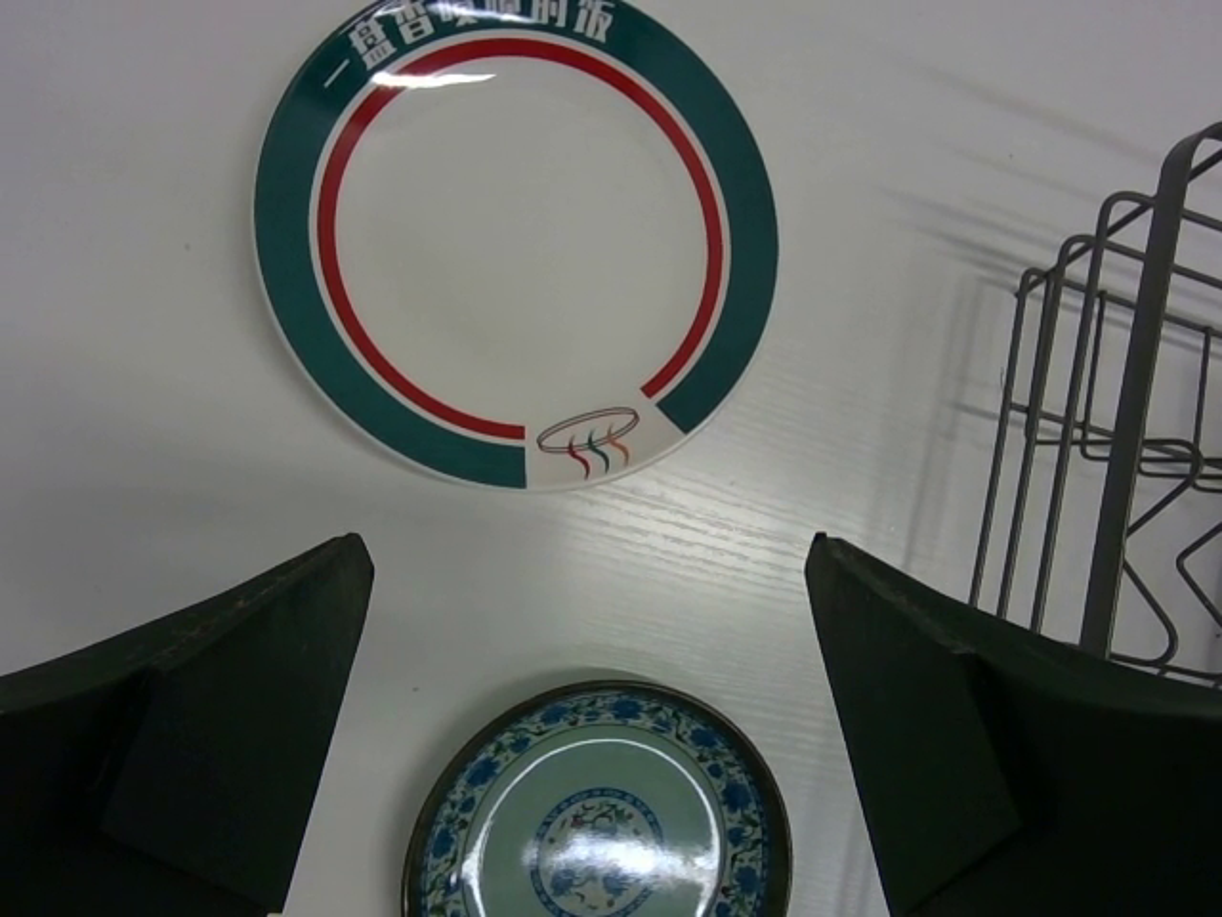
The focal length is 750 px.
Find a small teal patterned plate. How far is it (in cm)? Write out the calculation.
Position in the image: (613, 797)
Edge pixels: (428, 799), (779, 799)
Span in the image = 779 - 428 = 351 px
True span ≈ 13.8 cm
Distance = focal length × true span / span in the image = 750 × 13.8 / 351 = 29.5 cm
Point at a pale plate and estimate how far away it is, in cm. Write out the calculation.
Position in the image: (516, 218)
Edge pixels: (256, 244), (776, 244)
Span in the image = 776 - 256 = 520 px
True span ≈ 20.3 cm
Distance = focal length × true span / span in the image = 750 × 20.3 / 520 = 29.3 cm
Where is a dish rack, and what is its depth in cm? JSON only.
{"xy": [1159, 449], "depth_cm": 35.6}
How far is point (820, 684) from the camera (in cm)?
31.8
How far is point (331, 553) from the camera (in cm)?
13.2
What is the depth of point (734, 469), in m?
0.315
